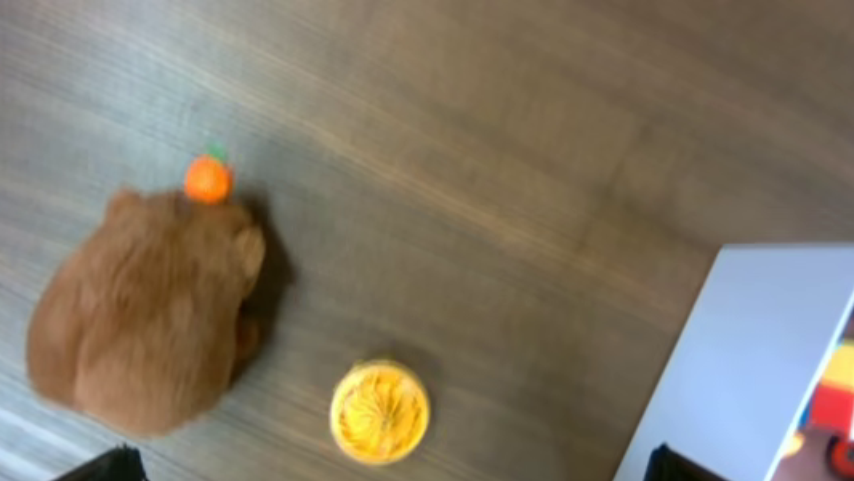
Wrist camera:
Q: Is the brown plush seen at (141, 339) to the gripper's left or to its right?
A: left
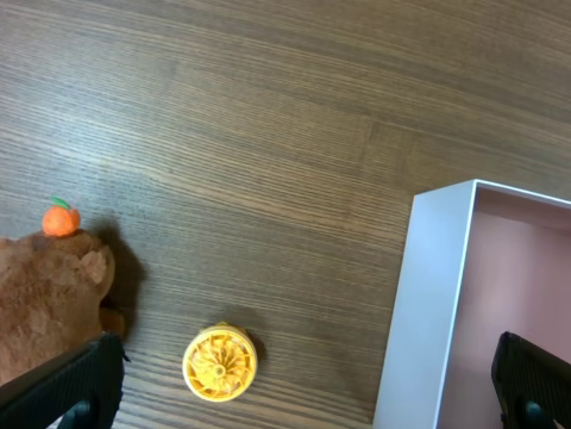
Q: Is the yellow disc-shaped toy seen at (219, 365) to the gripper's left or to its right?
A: left
